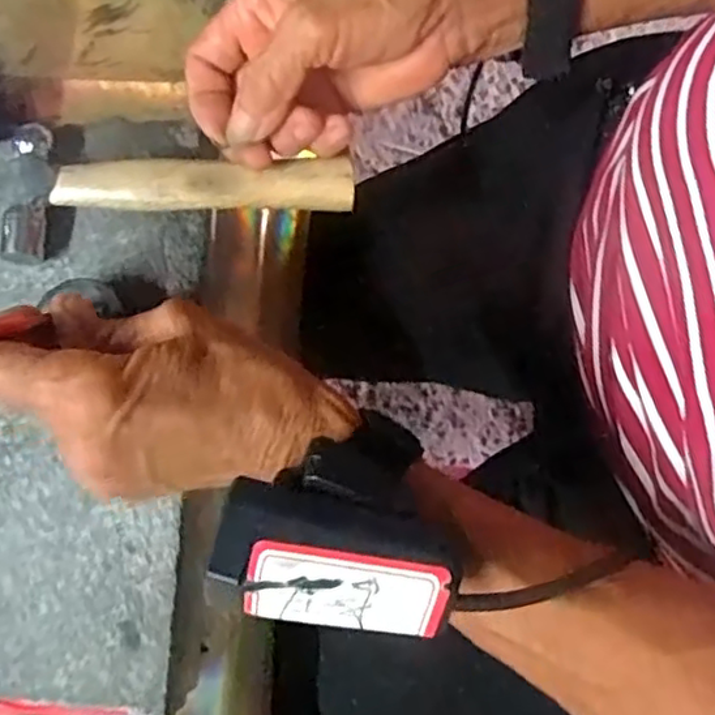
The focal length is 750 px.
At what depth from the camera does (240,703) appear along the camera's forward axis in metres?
0.356

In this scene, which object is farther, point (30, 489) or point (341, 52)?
point (30, 489)

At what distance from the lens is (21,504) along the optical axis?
0.303 meters

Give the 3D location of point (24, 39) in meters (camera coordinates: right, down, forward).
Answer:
(-0.189, -0.180, 0.417)

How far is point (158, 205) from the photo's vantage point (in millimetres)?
321

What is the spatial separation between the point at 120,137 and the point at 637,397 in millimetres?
253

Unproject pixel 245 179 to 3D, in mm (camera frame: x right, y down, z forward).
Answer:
(-48, -77, 319)

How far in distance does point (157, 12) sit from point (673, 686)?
408 millimetres

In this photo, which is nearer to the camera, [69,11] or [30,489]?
[30,489]

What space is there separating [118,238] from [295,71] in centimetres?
11.1

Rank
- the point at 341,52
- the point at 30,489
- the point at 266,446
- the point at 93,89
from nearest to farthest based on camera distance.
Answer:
the point at 266,446 → the point at 341,52 → the point at 30,489 → the point at 93,89

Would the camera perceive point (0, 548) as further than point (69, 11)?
No

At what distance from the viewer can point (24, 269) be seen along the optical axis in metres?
0.324

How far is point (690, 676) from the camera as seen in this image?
0.226 m

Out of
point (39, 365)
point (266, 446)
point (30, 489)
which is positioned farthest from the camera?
point (30, 489)

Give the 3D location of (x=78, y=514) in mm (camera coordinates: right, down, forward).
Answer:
(-112, 62, 303)

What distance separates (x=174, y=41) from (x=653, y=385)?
12.36 inches

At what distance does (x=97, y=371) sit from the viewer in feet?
0.729

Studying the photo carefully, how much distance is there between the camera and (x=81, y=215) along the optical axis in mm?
331

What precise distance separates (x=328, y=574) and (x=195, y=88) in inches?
8.15

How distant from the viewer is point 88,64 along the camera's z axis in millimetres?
415

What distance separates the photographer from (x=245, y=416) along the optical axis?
238 millimetres

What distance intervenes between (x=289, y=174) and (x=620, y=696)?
0.229 meters
